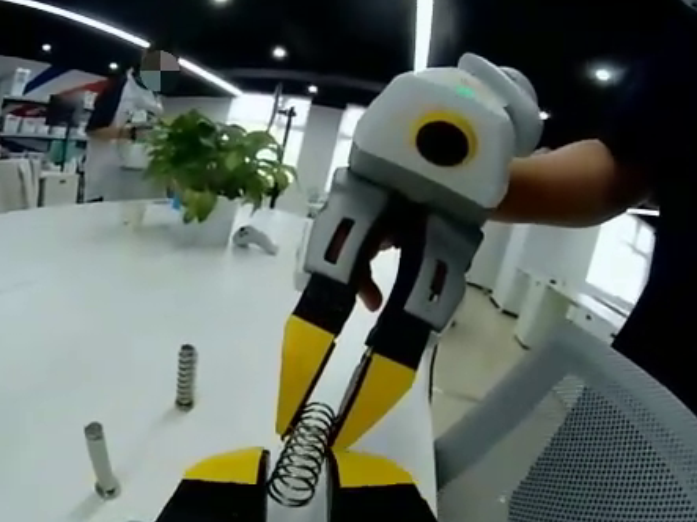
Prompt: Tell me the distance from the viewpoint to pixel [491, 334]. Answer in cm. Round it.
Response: Pixel [491, 334] sits about 349 cm away.

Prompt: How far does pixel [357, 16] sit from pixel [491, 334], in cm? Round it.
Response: Straight line: 376 cm.

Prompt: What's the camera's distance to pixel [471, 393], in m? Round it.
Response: Roughly 2.06 m.

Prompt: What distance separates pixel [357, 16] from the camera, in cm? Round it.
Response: The camera is 284 cm from pixel [357, 16].

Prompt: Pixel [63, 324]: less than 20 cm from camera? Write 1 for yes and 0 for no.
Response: 0

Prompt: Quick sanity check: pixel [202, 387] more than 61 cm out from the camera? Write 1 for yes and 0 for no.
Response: 0

